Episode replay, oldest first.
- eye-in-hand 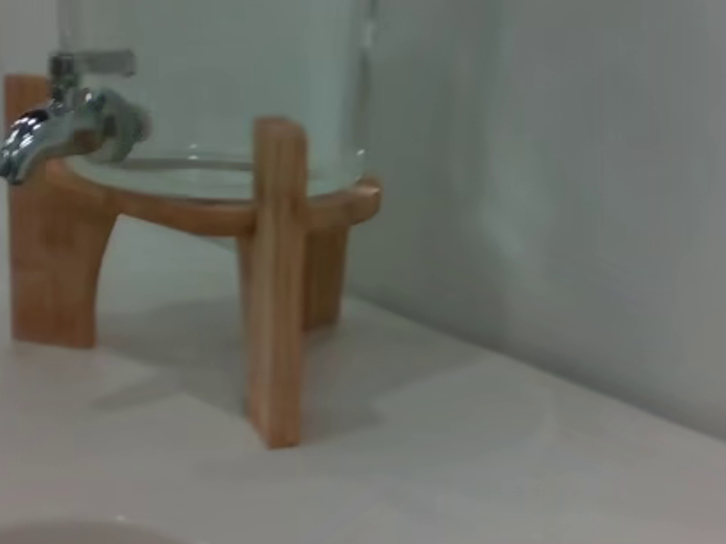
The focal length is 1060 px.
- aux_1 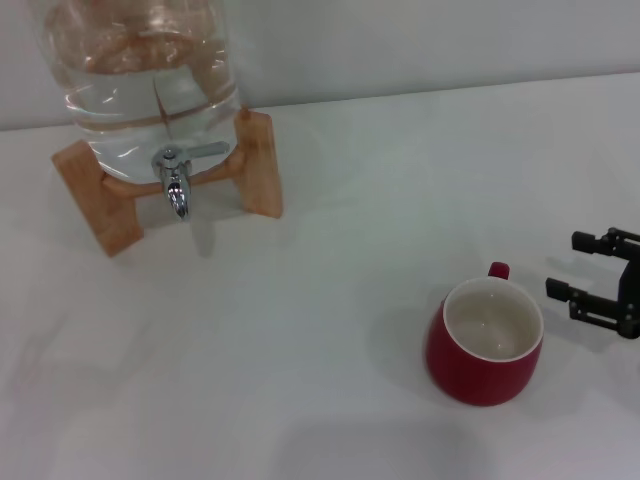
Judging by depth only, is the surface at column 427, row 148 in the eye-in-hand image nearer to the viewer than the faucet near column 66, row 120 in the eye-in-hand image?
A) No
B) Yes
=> A
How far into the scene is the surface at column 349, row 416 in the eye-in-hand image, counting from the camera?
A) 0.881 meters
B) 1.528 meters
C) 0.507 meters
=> C
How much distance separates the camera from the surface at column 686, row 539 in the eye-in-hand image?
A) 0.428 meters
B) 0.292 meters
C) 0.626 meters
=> A
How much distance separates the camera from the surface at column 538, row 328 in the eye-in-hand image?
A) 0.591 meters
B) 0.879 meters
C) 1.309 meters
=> A
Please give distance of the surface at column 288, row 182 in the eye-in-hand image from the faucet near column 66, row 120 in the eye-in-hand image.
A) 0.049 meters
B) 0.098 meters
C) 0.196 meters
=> B
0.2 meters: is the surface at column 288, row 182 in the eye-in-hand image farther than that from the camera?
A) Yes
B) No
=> A
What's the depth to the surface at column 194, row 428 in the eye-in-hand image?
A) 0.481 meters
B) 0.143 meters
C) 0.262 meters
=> A
